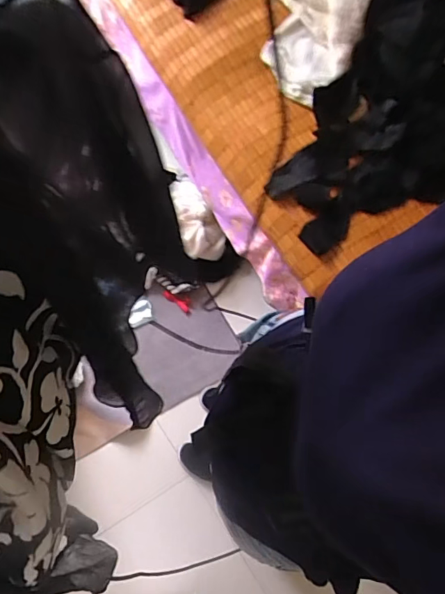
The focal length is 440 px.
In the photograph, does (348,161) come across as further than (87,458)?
No

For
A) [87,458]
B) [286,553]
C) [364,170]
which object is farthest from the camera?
[87,458]

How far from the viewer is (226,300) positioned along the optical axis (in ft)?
4.983

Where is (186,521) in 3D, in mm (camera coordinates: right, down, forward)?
(-106, 673, 1249)

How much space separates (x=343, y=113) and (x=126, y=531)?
4.037 feet

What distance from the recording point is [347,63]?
3.862 ft

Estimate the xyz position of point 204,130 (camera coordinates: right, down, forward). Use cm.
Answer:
(-5.1, -41.7, 122.0)

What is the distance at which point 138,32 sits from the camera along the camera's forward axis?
1295 millimetres

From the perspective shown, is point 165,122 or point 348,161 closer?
point 348,161

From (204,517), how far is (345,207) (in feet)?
3.104

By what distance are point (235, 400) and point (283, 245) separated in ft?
2.399

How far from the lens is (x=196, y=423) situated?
1.400 metres

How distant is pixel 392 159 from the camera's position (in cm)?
113.6

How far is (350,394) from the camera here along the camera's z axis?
25.4cm

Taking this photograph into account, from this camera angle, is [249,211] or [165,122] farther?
[165,122]

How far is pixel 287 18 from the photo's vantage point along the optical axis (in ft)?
4.040

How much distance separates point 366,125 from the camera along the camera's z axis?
1.154m

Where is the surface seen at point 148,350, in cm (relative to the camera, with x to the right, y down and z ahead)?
(-24.1, 17.7, 142.0)

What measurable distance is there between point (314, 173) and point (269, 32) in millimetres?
398

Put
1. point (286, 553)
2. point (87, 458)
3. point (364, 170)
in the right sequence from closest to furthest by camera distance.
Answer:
point (286, 553) → point (364, 170) → point (87, 458)

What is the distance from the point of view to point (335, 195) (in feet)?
3.655

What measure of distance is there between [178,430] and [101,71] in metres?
1.181

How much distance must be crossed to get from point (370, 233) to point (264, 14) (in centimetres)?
61.6
